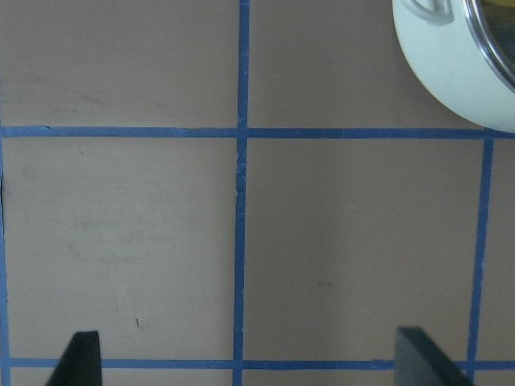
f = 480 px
how far in front of the tool tip is the pot located at x=454, y=62, along the approach
(Unit: centimeters)
21.3

I'm trying to aim at the pot located at x=454, y=62 — tell me the sideways and up/down shift. (Unit: centimeters) Count left and up as positive.
-17.3, 11.5

